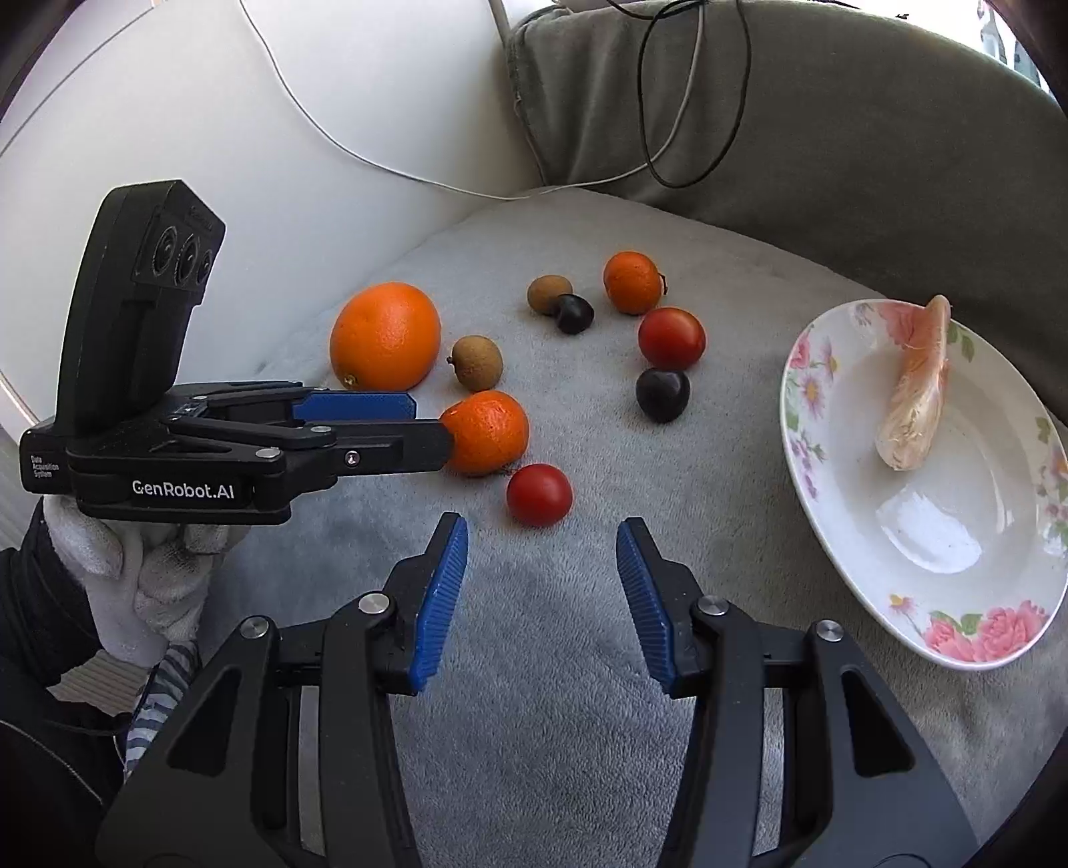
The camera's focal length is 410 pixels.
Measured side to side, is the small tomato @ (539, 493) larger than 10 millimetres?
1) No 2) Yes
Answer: 2
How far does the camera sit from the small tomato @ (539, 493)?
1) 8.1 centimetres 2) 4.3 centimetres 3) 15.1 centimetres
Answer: 3
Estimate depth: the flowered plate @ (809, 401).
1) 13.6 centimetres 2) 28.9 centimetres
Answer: 1
